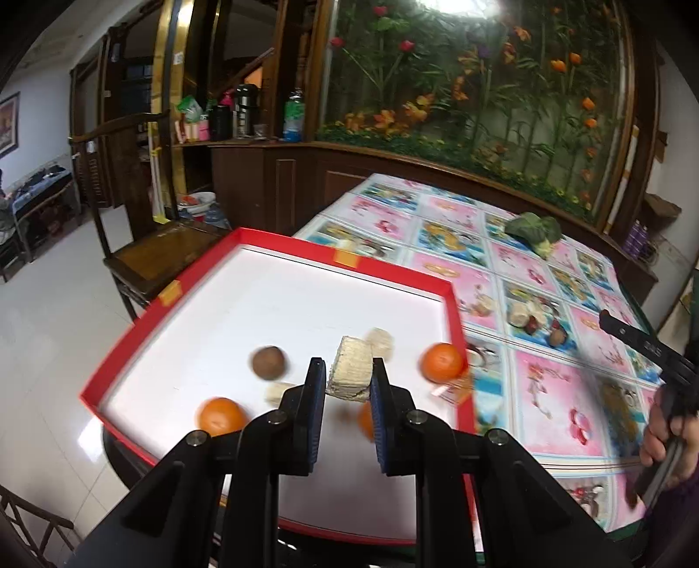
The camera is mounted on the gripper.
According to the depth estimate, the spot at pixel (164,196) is 1.6 meters from the camera.
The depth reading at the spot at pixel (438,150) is 1.2 meters.
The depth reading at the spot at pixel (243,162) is 1.3 meters.
